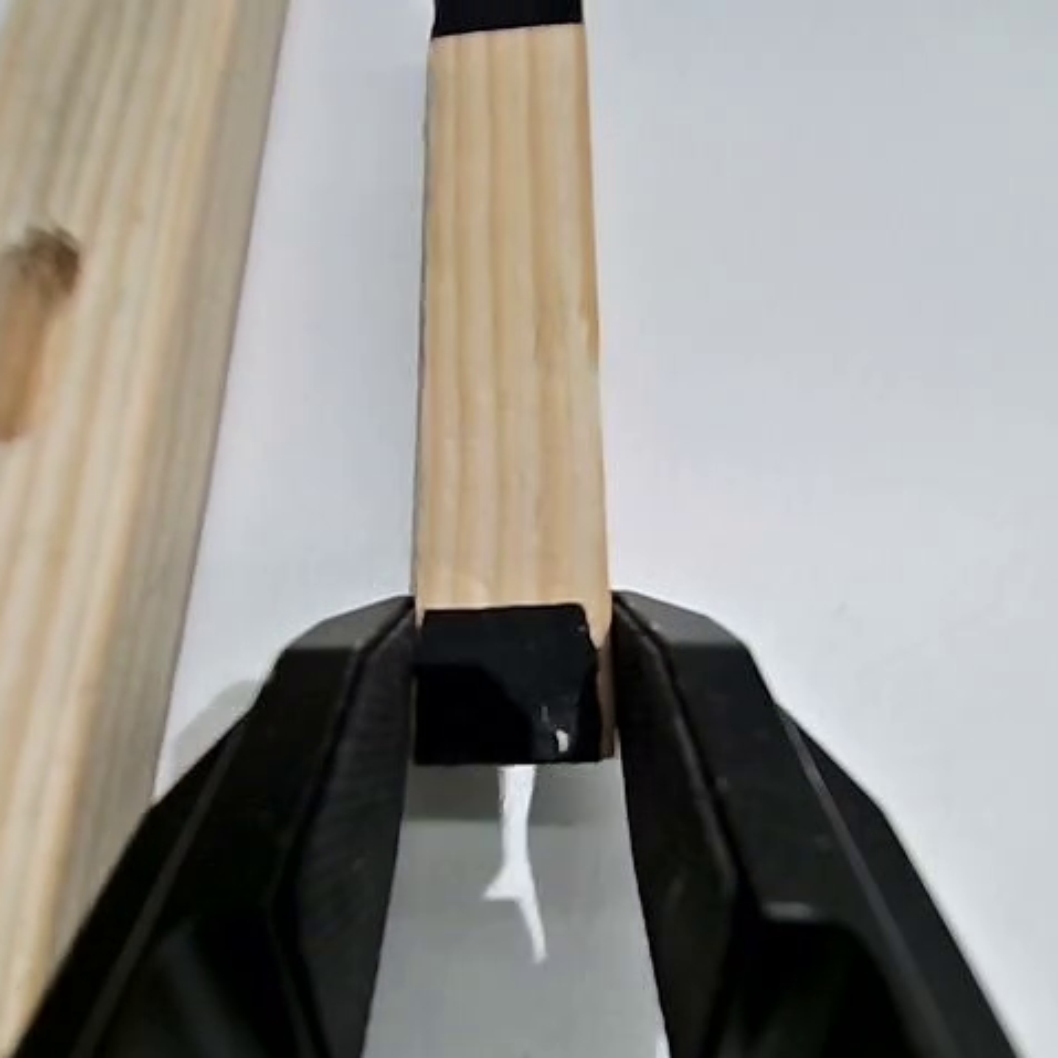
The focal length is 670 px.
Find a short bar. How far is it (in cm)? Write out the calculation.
Location: (509, 332)
Edge pixels: (420, 383), (596, 380)
Apparent size = √((596 - 420)² + (383 - 380)²) = 176 px
Actual size ≈ 2.8 cm
Depth = focal length · actual size / apparent size = 670 · 2.8 / 176 = 10.7 cm
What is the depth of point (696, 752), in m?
0.062
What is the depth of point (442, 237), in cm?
11.2
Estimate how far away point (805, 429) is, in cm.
11.4
